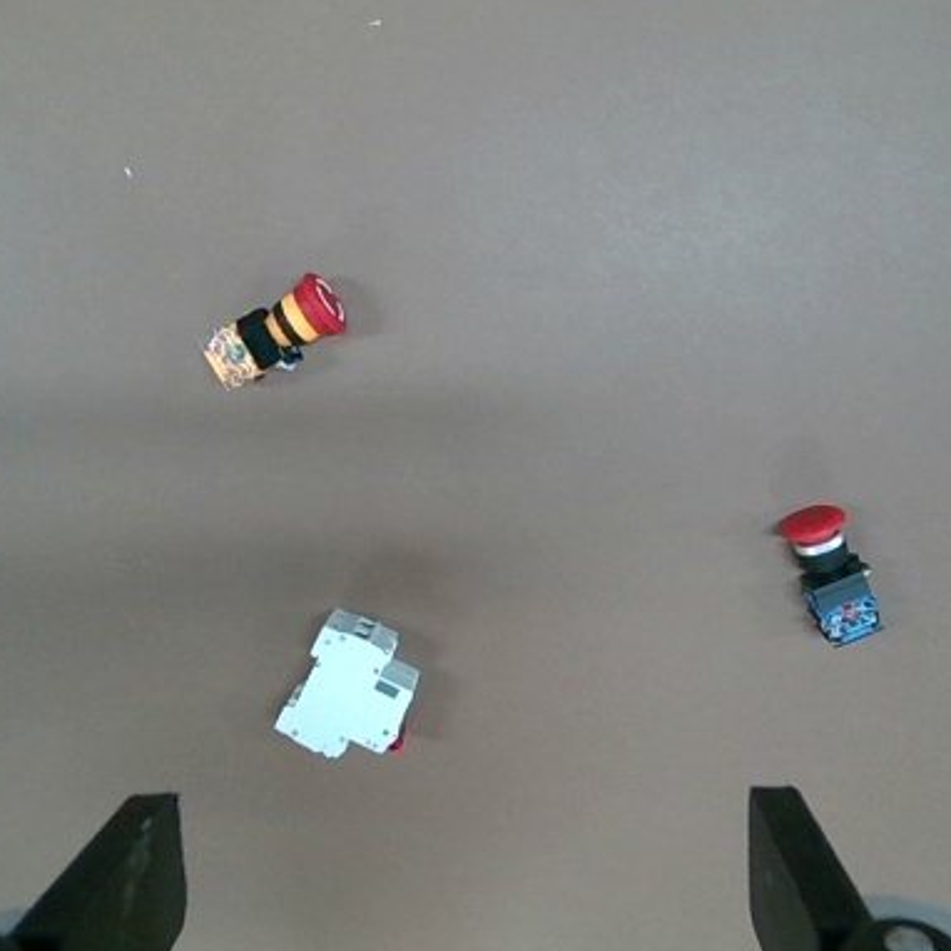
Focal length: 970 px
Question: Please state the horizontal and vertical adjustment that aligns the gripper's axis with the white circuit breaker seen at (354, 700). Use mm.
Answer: Shift 88mm left and 130mm down.

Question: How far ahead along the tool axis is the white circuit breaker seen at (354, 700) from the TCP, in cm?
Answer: 39.2cm more.

